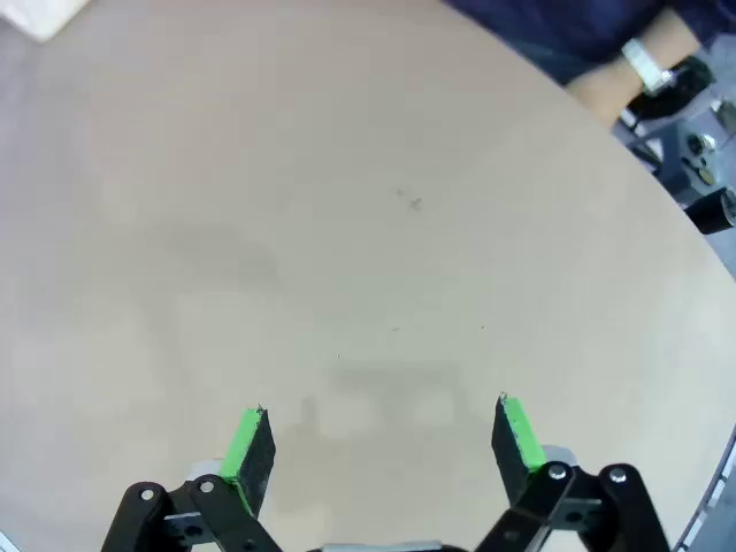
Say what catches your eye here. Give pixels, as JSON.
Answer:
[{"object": "band", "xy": [639, 64]}]

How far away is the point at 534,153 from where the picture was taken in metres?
0.295

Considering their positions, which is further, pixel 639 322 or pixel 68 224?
pixel 639 322

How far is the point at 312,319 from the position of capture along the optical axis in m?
0.251

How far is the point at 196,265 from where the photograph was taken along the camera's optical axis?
0.245 meters

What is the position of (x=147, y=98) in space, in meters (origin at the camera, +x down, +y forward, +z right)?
(-0.137, 0.256, -0.165)

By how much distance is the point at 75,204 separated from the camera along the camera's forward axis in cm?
23.7

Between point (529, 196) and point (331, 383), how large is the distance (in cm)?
19.1

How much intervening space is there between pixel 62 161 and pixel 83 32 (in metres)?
0.132

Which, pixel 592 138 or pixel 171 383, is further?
pixel 592 138

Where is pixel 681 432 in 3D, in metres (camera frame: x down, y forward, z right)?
(0.129, 0.281, 0.269)

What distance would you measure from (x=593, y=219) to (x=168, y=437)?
0.339m

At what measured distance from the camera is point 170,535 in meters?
0.082

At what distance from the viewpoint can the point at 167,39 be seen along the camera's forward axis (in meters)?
0.265

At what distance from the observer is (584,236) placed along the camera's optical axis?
11.44 inches

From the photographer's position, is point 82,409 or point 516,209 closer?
point 82,409

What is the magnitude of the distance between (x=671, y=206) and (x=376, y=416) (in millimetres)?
319

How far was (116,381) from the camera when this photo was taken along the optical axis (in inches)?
8.90
